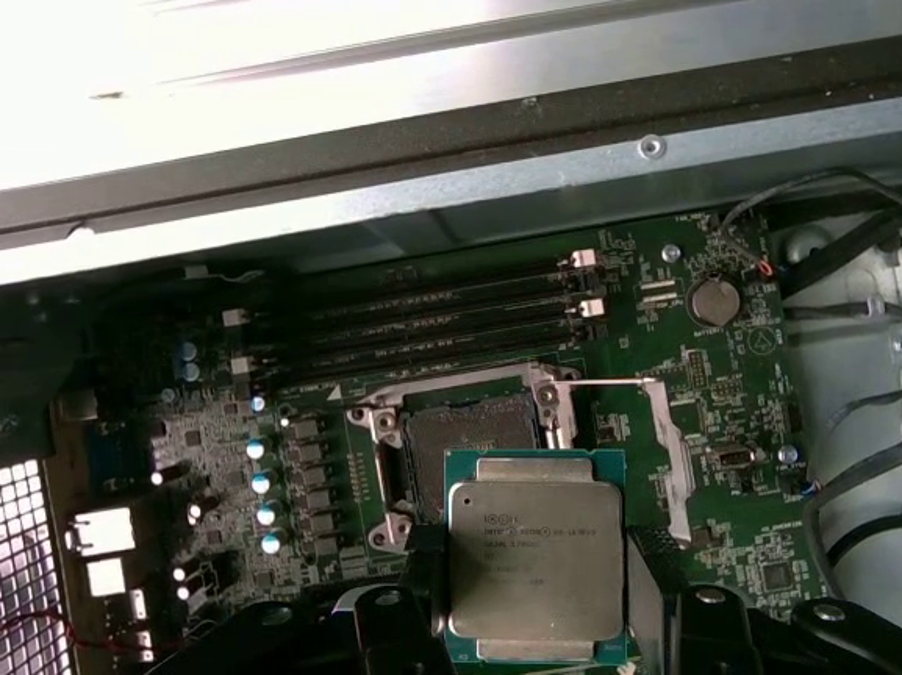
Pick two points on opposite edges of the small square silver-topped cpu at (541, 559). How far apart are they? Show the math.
Physical size ≈ 4.0 cm
Opposite edges: (451, 559), (622, 559)
Apparent size = 622 − 451 = 171 px
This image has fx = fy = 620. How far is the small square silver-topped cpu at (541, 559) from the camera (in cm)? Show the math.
Distance from the camera = focal length × physical size / apparent size = 620 × 4.0 / 171 = 14.5 cm
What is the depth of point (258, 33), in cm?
28.7
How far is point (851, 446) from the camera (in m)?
0.28
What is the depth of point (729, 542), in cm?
26.8
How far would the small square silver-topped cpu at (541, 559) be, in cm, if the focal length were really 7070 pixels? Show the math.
Distance from the camera = focal length × physical size / apparent size = 7070 × 4.0 / 171 = 165.4 cm
